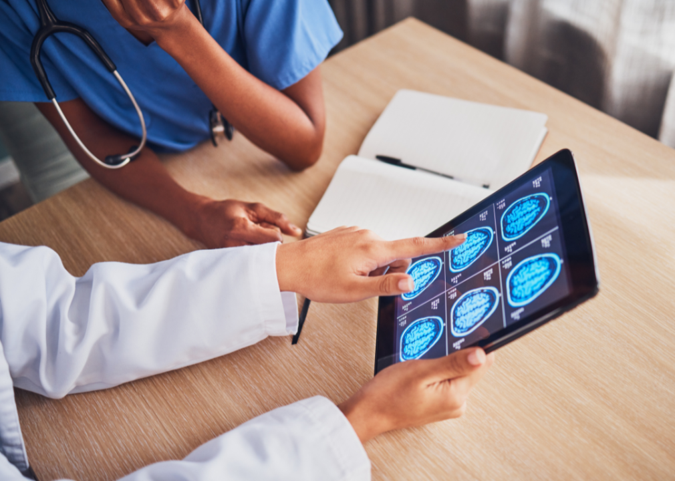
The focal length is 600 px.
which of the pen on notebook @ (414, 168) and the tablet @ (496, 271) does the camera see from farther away pen on notebook
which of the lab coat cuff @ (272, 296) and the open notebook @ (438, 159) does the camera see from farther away open notebook
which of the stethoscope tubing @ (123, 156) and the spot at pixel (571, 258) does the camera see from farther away stethoscope tubing @ (123, 156)
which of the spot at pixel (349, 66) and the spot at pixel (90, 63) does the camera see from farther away spot at pixel (349, 66)
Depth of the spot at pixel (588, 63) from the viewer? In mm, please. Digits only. 983
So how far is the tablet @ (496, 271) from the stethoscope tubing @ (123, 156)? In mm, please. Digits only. 447
